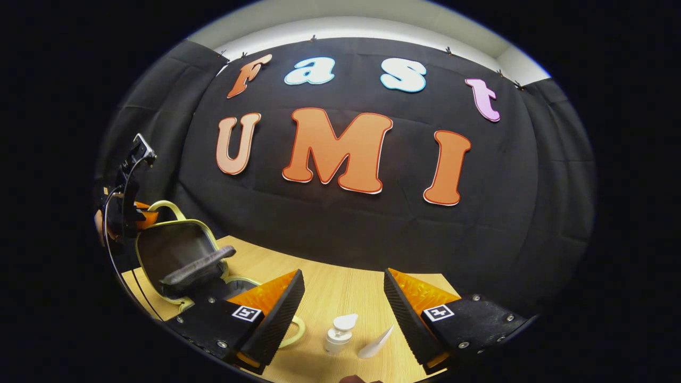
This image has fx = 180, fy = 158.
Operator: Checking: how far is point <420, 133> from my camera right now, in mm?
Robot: 508 millimeters
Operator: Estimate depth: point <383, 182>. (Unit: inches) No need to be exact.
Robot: 22 inches
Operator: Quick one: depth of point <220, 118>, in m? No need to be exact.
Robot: 0.63 meters
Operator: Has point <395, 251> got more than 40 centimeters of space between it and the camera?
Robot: Yes
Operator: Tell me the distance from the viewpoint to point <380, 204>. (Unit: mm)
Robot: 567 millimeters
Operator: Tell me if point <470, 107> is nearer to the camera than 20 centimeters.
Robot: No
